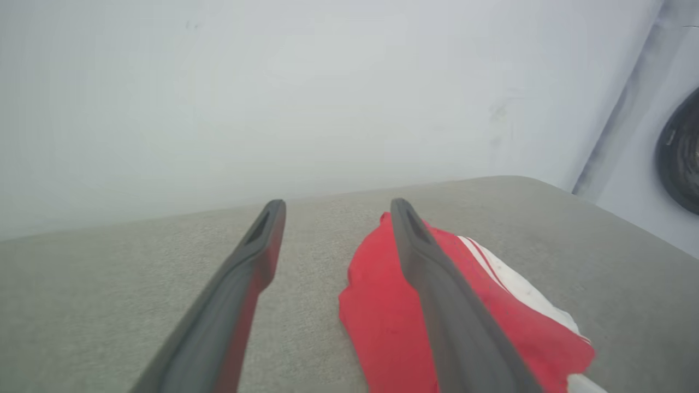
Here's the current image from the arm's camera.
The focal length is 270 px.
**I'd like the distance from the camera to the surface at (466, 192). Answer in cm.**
About 50.7cm.

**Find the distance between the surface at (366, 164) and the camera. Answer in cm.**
About 67.0cm.

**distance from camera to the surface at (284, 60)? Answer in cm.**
About 50.6cm.

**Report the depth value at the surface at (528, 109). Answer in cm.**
About 78.1cm.

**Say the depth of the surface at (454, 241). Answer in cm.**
About 27.9cm.

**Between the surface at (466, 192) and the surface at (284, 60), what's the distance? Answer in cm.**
About 42.6cm.

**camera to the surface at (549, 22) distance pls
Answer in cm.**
About 67.1cm.

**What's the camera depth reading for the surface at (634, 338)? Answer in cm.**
About 24.7cm.

